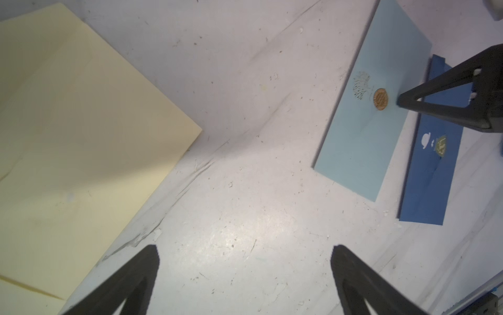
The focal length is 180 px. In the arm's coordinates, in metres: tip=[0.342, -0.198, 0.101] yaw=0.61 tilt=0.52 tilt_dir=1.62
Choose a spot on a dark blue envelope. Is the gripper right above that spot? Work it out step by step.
Dark blue envelope: pixel (430, 174)
Spot straight below the gripper: (223, 207)
Offset right in the picture ≈ 0.307 m
Offset up in the picture ≈ 0.018 m
Picture right, in the arm's axes = (cos(yaw), sin(yaw)) = (cos(0.61), sin(0.61)) = (0.820, 0.573)
Picture up, in the arm's axes = (-sin(yaw), cos(yaw)) = (-0.573, 0.820)
Move = offset right × picture right + offset up × picture up = 0.307 × (0.820, 0.573) + 0.018 × (-0.573, 0.820) = (0.241, 0.191) m
Goal = tip + move = (0.342, -0.198) + (0.241, 0.191) = (0.583, -0.007) m
Length of the move = √(0.241² + 0.191²) = 0.308 m
Lined up (within 0.02 m)? 0.308 ≥ 0.02, so no
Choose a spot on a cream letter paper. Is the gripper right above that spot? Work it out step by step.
Cream letter paper: pixel (81, 136)
Spot straight below the gripper: (223, 207)
Offset right in the picture ≈ -0.110 m
Offset up in the picture ≈ 0.063 m
Picture right, in the arm's axes = (cos(yaw), sin(yaw)) = (cos(0.61), sin(0.61)) = (0.820, 0.573)
Picture up, in the arm's axes = (-sin(yaw), cos(yaw)) = (-0.573, 0.820)
Move = offset right × picture right + offset up × picture up = -0.110 × (0.820, 0.573) + 0.063 × (-0.573, 0.820) = (-0.126, -0.011) m
Goal = tip + move = (0.342, -0.198) + (-0.126, -0.011) = (0.216, -0.209) m
Length of the move = √((-0.126)² + (-0.011)²) = 0.126 m
Lined up (within 0.02 m)? 0.126 ≥ 0.02, so no
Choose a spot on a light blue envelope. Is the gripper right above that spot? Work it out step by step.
Light blue envelope: pixel (366, 141)
Spot straight below the gripper: (223, 207)
Offset right in the picture ≈ 0.183 m
Offset up in the picture ≈ 0.063 m
Picture right, in the arm's axes = (cos(yaw), sin(yaw)) = (cos(0.61), sin(0.61)) = (0.820, 0.573)
Picture up, in the arm's axes = (-sin(yaw), cos(yaw)) = (-0.573, 0.820)
Move = offset right × picture right + offset up × picture up = 0.183 × (0.820, 0.573) + 0.063 × (-0.573, 0.820) = (0.114, 0.157) m
Goal = tip + move = (0.342, -0.198) + (0.114, 0.157) = (0.456, -0.041) m
Length of the move = √(0.114² + 0.157²) = 0.194 m
Lined up (within 0.02 m)? 0.194 ≥ 0.02, so no
